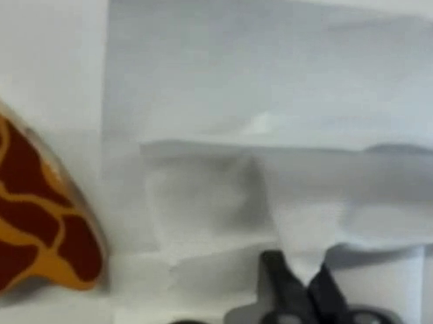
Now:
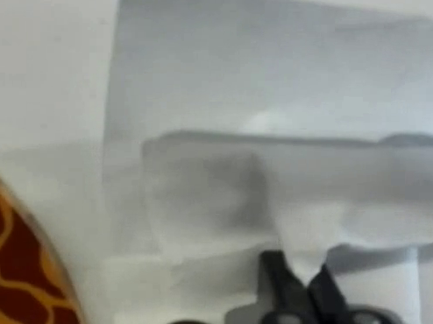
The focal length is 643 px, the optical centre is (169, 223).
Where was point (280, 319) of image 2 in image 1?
on the gripper
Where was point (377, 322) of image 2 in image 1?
on the gripper
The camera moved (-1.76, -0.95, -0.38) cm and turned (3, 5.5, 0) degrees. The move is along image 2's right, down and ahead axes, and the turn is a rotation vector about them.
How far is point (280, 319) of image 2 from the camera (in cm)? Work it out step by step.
Same point in image 1: it moves with the camera, so can't triangulate
Depth ≈ 12.8 cm
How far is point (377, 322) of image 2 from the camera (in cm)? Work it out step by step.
Same point in image 1: it moves with the camera, so can't triangulate
Depth ≈ 12.7 cm
